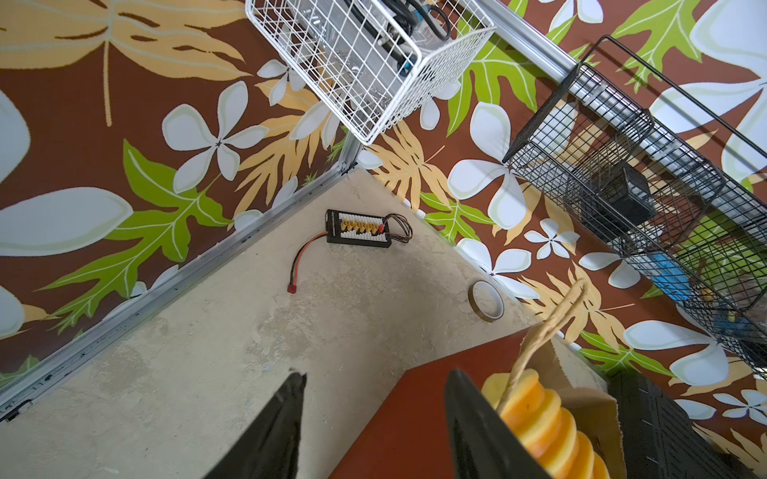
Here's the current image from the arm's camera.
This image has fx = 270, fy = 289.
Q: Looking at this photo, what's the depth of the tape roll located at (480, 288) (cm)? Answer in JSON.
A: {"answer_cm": 63.0}
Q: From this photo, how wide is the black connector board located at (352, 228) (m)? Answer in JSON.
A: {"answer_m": 0.066}
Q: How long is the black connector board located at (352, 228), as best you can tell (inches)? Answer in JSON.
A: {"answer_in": 5.3}
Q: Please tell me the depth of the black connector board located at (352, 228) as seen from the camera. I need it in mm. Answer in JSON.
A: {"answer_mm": 555}
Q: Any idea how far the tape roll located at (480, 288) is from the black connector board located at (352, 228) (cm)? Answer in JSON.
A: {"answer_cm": 32.8}
